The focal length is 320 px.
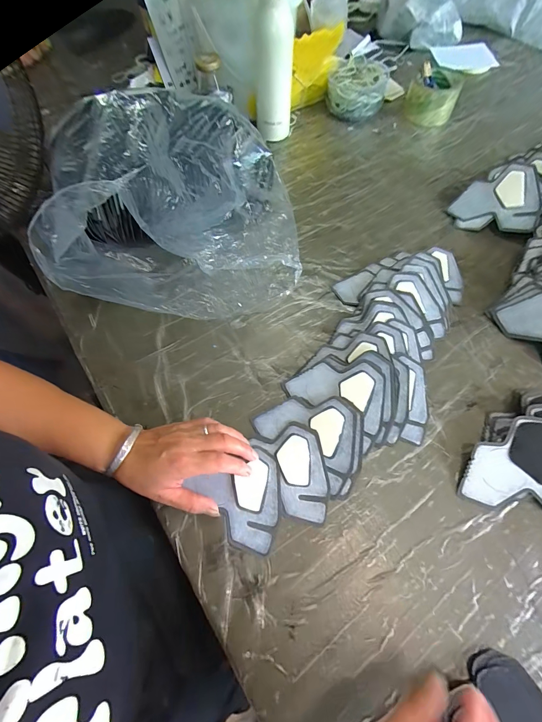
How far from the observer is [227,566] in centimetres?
33.4

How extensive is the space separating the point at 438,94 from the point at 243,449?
79.3 cm

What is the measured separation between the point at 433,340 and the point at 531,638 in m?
0.32

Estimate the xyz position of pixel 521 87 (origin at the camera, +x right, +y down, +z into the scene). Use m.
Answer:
(0.563, -0.614, 0.726)

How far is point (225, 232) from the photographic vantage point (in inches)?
19.28

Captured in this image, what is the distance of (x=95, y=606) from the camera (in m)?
0.23

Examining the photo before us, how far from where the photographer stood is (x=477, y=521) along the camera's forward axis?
0.35 metres

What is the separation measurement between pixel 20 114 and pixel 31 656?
2.042 ft

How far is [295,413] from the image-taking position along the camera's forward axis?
1.309ft

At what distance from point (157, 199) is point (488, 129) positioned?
723 millimetres

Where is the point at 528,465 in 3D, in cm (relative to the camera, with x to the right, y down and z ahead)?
(28.1, 11.4, 35.3)

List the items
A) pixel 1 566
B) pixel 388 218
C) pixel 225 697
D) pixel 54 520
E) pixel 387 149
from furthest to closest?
pixel 387 149 > pixel 388 218 > pixel 225 697 > pixel 54 520 > pixel 1 566

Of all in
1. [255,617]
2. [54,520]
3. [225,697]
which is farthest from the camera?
[225,697]

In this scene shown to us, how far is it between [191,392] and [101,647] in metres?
0.25

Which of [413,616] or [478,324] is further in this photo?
[478,324]

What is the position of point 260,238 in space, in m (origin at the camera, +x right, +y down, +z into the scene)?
(-0.016, -0.197, 0.519)

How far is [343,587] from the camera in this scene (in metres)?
0.33

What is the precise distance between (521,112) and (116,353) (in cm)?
93.3

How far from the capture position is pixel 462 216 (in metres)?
0.55

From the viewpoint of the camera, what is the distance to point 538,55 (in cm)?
77.3

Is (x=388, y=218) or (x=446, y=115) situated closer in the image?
(x=388, y=218)

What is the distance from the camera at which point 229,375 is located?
432mm

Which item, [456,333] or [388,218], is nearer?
[456,333]
